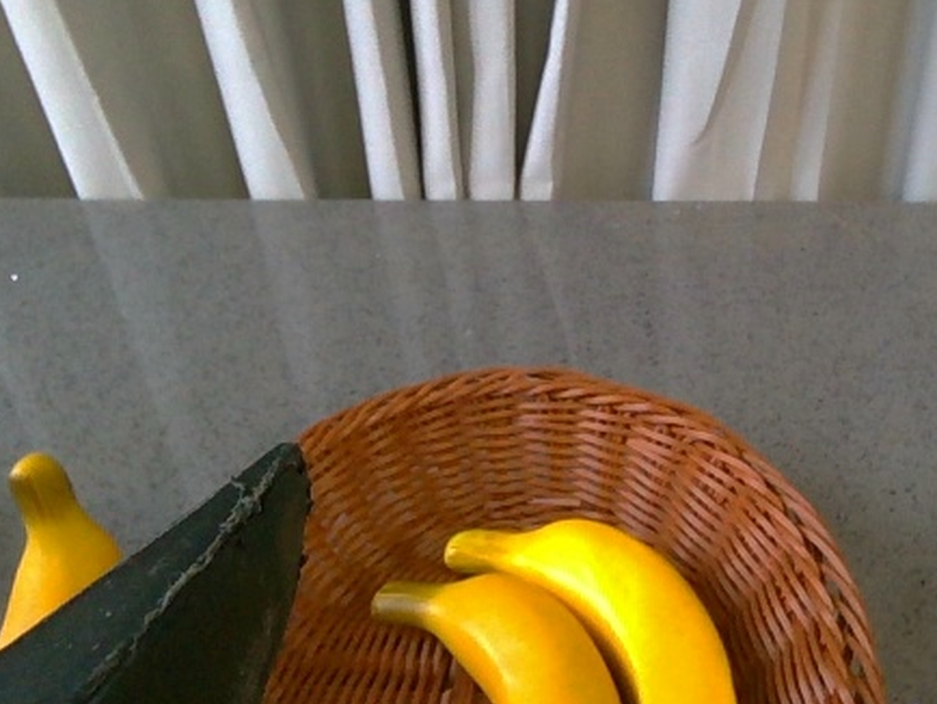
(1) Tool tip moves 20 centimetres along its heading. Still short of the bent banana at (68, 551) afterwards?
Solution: no
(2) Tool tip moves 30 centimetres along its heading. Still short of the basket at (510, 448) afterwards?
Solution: no
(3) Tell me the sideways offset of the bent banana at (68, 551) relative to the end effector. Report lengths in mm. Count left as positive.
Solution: 193
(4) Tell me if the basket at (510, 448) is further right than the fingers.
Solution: no
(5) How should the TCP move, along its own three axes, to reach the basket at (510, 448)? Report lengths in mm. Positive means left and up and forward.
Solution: [45, -183, 213]
